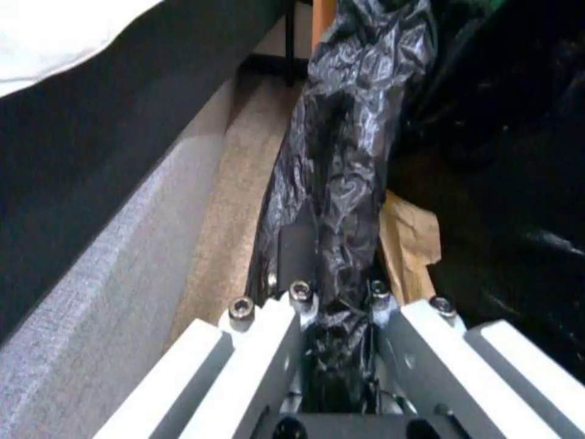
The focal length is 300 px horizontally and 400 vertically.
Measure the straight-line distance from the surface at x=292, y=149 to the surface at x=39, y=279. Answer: About 21 cm
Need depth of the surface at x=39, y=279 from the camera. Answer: About 21 cm
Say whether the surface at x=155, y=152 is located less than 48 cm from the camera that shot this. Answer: Yes
